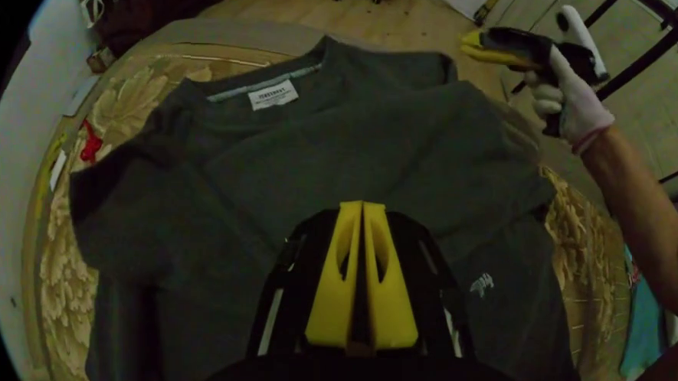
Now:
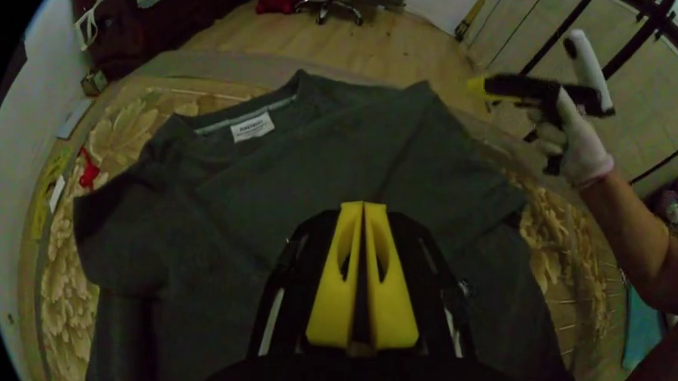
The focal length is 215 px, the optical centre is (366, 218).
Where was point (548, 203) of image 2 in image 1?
[569, 198]
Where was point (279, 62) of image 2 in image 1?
[301, 30]
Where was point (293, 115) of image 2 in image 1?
[318, 84]
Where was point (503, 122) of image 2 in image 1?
[522, 111]
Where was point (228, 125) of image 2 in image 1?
[245, 92]
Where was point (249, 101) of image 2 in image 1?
[268, 67]
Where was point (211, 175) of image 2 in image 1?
[225, 145]
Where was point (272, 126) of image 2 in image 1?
[295, 95]
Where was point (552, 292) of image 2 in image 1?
[568, 290]
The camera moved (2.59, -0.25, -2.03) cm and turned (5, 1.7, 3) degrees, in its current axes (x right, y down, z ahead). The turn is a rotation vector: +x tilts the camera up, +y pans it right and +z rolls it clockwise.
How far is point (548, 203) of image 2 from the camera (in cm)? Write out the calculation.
In image 1: (569, 198)
Lens distortion: too large to triangulate
Depth ≈ 38.1 cm
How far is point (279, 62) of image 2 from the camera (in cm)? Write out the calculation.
In image 1: (301, 30)
Lens distortion: too large to triangulate
Depth ≈ 32.5 cm
